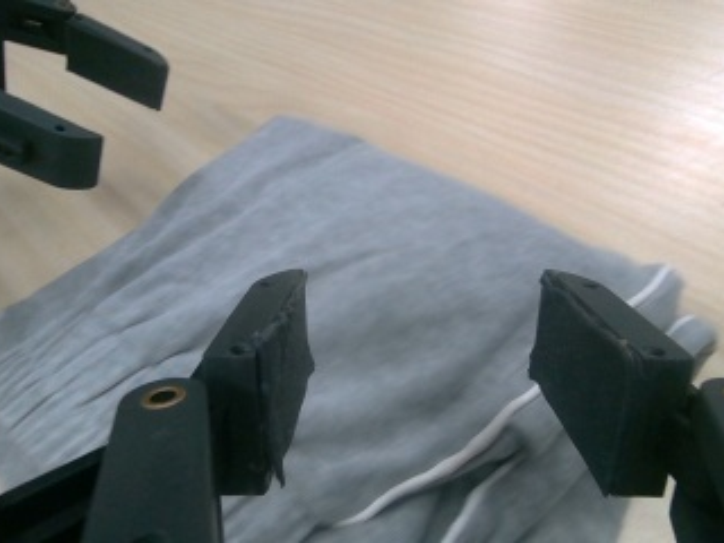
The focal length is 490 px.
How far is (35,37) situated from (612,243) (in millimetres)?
250

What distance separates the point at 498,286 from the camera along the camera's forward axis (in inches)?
7.51

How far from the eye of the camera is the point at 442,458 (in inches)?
6.32

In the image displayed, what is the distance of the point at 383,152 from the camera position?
253 mm

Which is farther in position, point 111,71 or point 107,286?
point 107,286

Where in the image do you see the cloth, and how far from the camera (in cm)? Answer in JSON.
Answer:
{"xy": [408, 295], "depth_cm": 19.3}

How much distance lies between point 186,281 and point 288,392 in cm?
16.1

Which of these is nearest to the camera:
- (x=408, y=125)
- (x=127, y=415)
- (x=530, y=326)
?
(x=127, y=415)

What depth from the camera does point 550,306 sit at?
0.094 metres

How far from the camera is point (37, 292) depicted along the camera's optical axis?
0.243m

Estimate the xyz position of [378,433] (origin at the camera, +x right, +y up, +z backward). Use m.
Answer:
(0.006, -0.055, -0.168)

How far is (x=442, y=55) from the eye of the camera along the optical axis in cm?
30.7

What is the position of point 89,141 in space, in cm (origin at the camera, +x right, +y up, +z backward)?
(-9.0, 4.3, -16.4)

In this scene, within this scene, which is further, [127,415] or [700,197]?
[700,197]

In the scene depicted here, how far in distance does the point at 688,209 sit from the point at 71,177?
24.2cm

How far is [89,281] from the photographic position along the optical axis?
0.241 m

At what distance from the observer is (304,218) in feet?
0.768

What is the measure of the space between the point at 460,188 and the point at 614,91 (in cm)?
11.1

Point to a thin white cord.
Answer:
[464,451]
